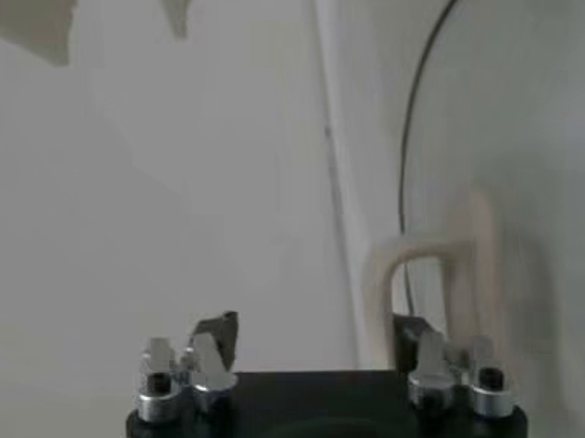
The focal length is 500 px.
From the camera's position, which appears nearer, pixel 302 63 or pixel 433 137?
pixel 433 137

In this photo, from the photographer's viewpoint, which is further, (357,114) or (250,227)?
(250,227)

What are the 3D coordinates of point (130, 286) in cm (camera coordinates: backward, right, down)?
(-51.1, -16.6, 6.9)

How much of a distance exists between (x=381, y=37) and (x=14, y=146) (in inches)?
14.59

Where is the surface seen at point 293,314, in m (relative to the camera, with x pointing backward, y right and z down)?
(-0.536, 0.001, 0.101)

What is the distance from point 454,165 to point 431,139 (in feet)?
0.090

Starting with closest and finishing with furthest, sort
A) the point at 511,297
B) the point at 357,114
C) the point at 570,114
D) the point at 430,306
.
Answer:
the point at 570,114, the point at 511,297, the point at 430,306, the point at 357,114

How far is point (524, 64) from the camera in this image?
7.23 inches

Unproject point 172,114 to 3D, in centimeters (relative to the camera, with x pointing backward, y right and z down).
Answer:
(-50.2, -12.1, -10.5)

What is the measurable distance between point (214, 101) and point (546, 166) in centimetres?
38.1

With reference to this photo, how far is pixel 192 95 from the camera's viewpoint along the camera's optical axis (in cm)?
50.3

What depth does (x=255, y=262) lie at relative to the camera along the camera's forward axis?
52.6 centimetres

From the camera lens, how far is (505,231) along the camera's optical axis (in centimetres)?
24.4

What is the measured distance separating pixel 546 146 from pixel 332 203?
0.354 metres

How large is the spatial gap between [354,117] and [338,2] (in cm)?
9.7

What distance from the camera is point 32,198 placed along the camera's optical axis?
19.31 inches

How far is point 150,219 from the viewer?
0.508m

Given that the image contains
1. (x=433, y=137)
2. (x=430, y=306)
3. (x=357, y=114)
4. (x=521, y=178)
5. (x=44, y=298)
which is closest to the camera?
(x=521, y=178)

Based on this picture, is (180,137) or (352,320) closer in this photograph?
(180,137)

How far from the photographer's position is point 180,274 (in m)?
0.517

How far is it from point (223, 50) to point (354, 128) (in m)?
0.172

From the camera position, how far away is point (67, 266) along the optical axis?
19.71 inches

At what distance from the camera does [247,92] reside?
510mm
